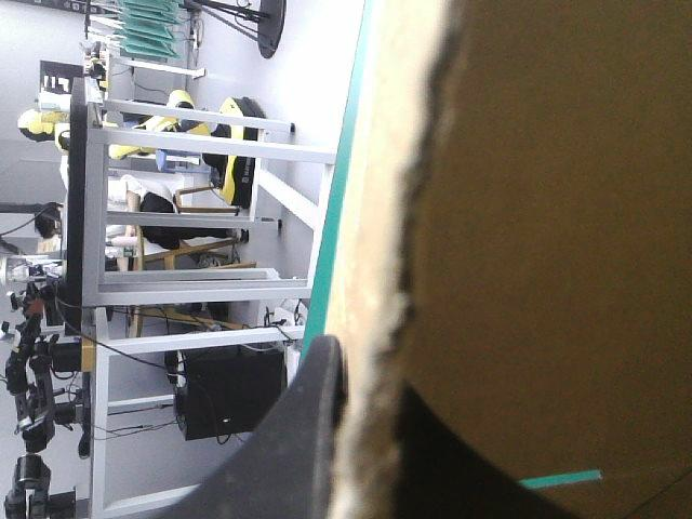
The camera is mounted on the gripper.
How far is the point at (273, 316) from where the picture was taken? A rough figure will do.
2.5 metres

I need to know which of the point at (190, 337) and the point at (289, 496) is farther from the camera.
The point at (190, 337)

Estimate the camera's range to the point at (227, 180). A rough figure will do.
3.5 metres

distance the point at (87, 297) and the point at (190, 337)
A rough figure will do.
0.4 metres

